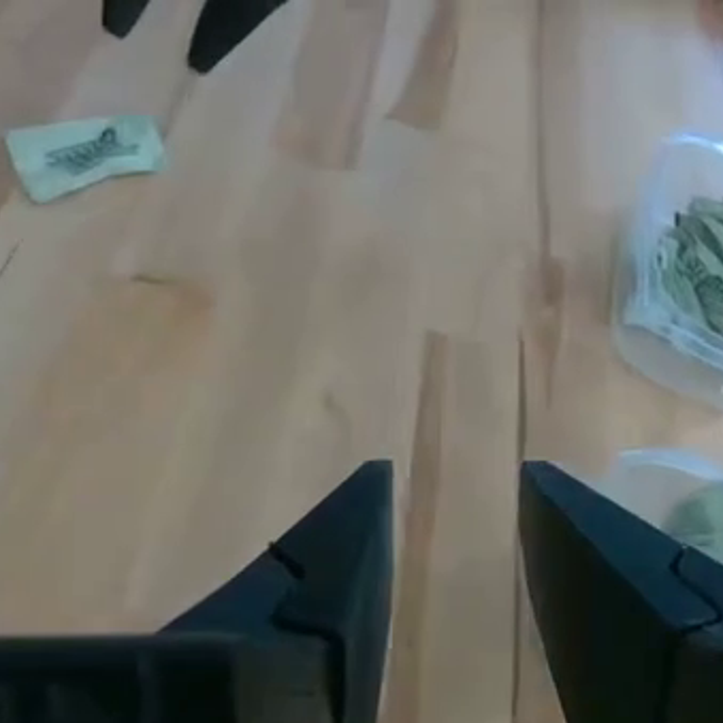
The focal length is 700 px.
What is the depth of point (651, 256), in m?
0.332
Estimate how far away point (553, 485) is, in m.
0.096
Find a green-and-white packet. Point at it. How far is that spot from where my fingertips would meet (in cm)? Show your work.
Where the fingertips would meet: at (472, 497), depth ≈ 10.9 cm
Green-and-white packet: at (75, 152), depth ≈ 28.9 cm
Ahead = object depth − fingertip depth = 28.9 − 10.9 = 18.0 cm
Right of the fingertips ≈ -14.8 cm
Down from the fingertips ≈ -11.3 cm
Total distance = √(ahead² + right² + down²) = √(18.0² + (-14.8)² + (-11.3)²) = 25.9 cm
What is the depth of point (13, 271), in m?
0.257
